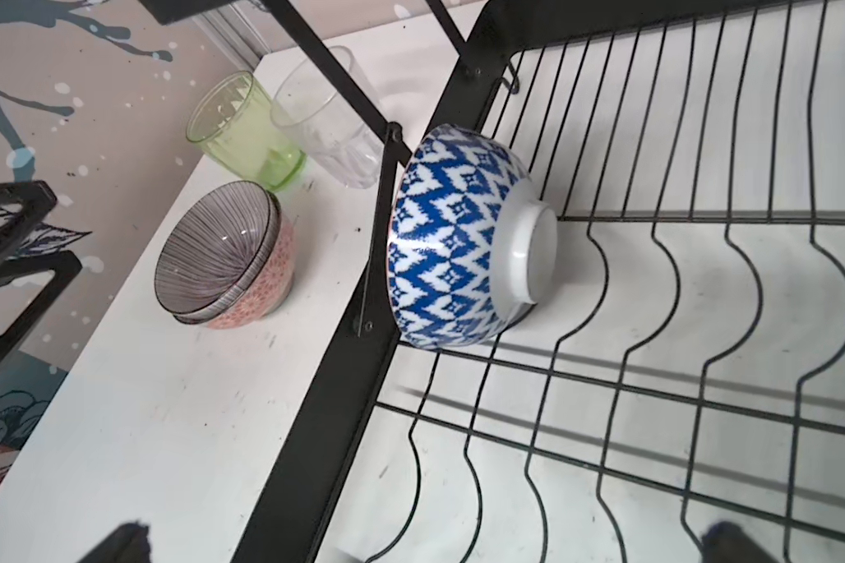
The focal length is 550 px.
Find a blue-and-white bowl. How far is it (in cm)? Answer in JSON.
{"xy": [464, 277], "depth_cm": 25.6}
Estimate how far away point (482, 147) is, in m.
0.275
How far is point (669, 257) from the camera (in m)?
0.294
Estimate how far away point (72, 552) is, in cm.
43.4
